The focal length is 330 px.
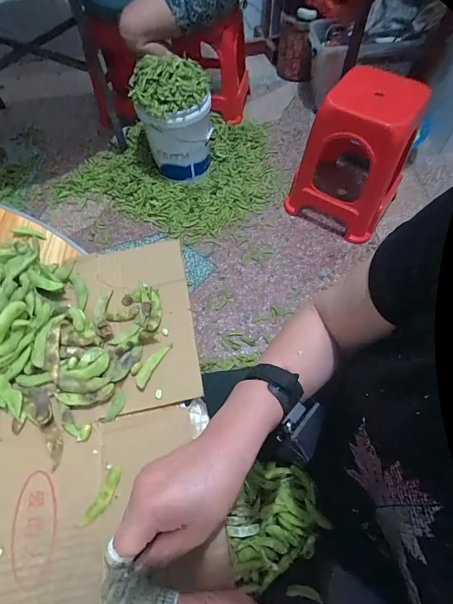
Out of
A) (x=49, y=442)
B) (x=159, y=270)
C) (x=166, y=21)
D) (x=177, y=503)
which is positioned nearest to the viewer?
(x=177, y=503)

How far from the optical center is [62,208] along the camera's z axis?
4.736 feet

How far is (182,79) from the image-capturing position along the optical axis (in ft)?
3.850

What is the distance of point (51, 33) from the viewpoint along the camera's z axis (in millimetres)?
1206

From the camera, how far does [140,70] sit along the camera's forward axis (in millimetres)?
1208

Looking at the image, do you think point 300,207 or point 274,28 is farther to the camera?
point 274,28

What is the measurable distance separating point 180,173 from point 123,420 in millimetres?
1307

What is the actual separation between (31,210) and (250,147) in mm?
1040

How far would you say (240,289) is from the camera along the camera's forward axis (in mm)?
1257

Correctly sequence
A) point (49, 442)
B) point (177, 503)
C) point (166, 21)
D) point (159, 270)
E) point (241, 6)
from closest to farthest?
point (177, 503) → point (49, 442) → point (159, 270) → point (166, 21) → point (241, 6)

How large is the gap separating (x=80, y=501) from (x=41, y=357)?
157mm

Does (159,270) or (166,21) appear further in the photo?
(166,21)

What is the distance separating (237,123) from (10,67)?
1265 millimetres

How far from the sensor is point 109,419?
0.367 m

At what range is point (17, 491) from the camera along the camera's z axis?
13.22 inches

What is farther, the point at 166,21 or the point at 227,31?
the point at 227,31

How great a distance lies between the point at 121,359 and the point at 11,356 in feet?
0.398

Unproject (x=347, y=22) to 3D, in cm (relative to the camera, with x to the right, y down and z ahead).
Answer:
(66.4, -154.0, 182.8)

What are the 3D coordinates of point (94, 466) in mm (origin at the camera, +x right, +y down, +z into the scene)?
(-137, 171, 345)

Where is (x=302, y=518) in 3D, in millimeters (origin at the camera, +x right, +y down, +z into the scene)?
(118, 334, 512)

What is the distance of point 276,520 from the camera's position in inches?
20.15

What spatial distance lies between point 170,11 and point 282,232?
893 millimetres

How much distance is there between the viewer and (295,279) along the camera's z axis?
4.164 ft
